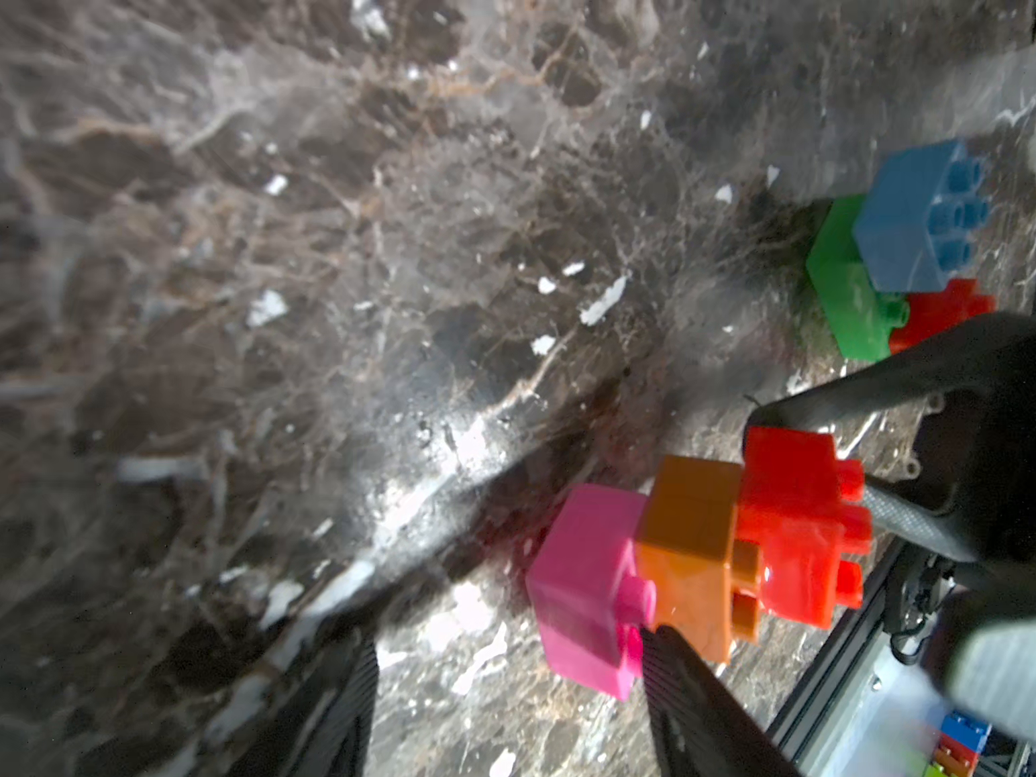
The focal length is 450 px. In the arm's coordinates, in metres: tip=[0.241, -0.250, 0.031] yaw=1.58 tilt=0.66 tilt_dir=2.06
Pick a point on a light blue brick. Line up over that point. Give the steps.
Light blue brick: pixel (909, 223)
Spot straight below the gripper: (461, 601)
Error right in the image ≈ 0.140 m
Error up in the image ≈ 0.090 m
Image right, in the arm's axes = (cos(yaw), sin(yaw)) = (cos(1.58), sin(1.58)) = (-0.009, 1.000)
Image up, in the arm's axes = (-sin(yaw), cos(yaw)) = (-1.000, -0.009)
Move = error right × image right + error up × image up = 0.140 × (-0.009, 1.000) + 0.090 × (-1.000, -0.009) = (-0.091, 0.139) m
Goal = tip + move = (0.241, -0.250) + (-0.091, 0.139) = (0.150, -0.111) m
Length of the move = √((-0.091)² + 0.139²) = 0.166 m
Lined up before moving (within 0.02 m)? 0.166 ≥ 0.02, so no
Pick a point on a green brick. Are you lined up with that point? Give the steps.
Green brick: pixel (845, 300)
Spot straight below the gripper: (461, 601)
Error right in the image ≈ 0.169 m
Error up in the image ≈ 0.067 m
Image right, in the arm's axes = (cos(yaw), sin(yaw)) = (cos(1.58), sin(1.58)) = (-0.009, 1.000)
Image up, in the arm's axes = (-sin(yaw), cos(yaw)) = (-1.000, -0.009)
Move = error right × image right + error up × image up = 0.169 × (-0.009, 1.000) + 0.067 × (-1.000, -0.009) = (-0.069, 0.168) m
Goal = tip + move = (0.241, -0.250) + (-0.069, 0.168) = (0.172, -0.082) m
Length of the move = √((-0.069)² + 0.168²) = 0.182 m
Lined up (within 0.02 m)? 0.182 ≥ 0.02, so no
